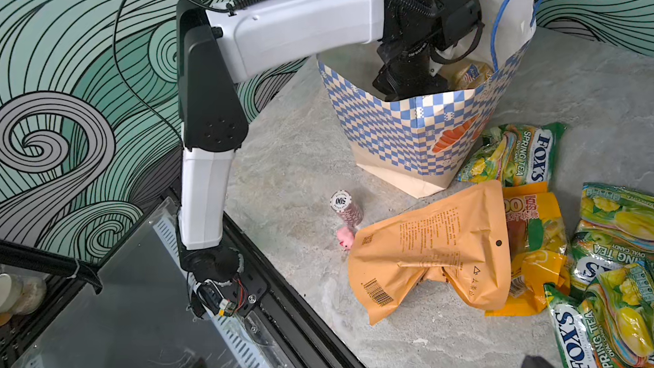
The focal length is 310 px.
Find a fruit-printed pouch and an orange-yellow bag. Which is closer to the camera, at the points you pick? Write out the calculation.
Fruit-printed pouch: at (615, 334), depth ≈ 38.4 cm
Orange-yellow bag: at (445, 241), depth ≈ 44.6 cm
Depths: 38.4 < 44.6
Closer to the camera: fruit-printed pouch
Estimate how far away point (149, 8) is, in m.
0.595
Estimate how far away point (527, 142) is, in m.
0.512
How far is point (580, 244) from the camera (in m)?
0.450
